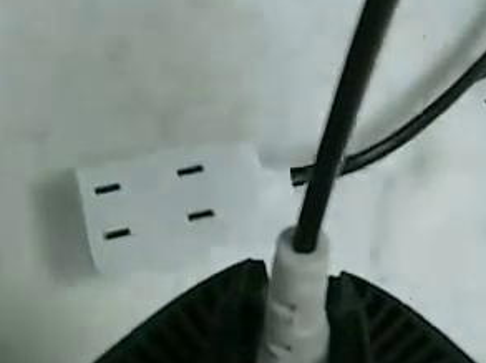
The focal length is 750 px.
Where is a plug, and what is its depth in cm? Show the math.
Pixel: (160, 209)
Endpoints: (84, 227), (290, 180)
Span in the image = sqrt((290 - 84)^2 + (227 - 180)^2) = 211 px
Real span: about 6.0 cm
Distance from the camera = focal length * real span / span in the image = 750 * 6.0 / 211 = 21.3 cm
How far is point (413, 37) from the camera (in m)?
0.223
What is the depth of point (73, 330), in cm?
20.9
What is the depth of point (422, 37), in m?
0.223
